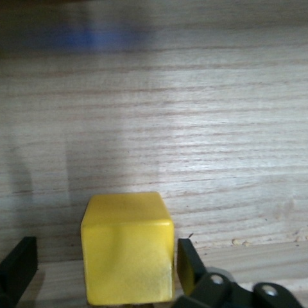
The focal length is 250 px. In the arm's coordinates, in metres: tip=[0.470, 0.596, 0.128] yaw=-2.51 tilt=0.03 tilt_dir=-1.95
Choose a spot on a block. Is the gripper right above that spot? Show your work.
Block: at (128, 246)
Going straight down, the gripper lands at: (109, 245)
Offset right in the picture ~ 0.012 m
Offset up in the picture ~ 0.013 m
Picture right, in the arm's axes = (cos(yaw), sin(yaw)) = (cos(-2.51), sin(-2.51)) = (-0.807, -0.590)
Picture up, in the arm's axes = (-sin(yaw), cos(yaw)) = (0.590, -0.807)
Move = offset right * picture right + offset up * picture up = 0.012 * (-0.807, -0.590) + 0.013 * (0.590, -0.807) = (-0.002, -0.018) m
Target = tip + move = (0.470, 0.596) + (-0.002, -0.018) = (0.468, 0.578) m
Length of the move = sqrt((-0.002)**2 + (-0.018)**2) = 0.018 m
Lined up (within 0.02 m)? 0.018 < 0.02, so yes
